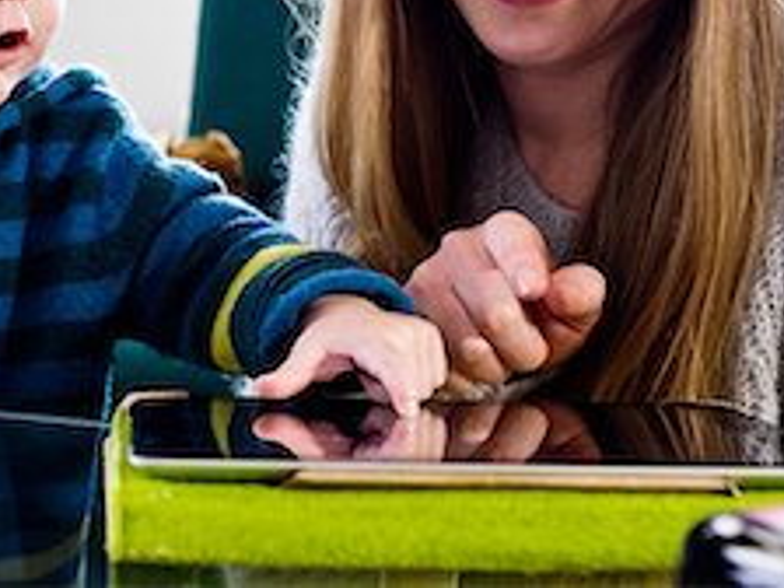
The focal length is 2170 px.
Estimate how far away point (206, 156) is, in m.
2.676
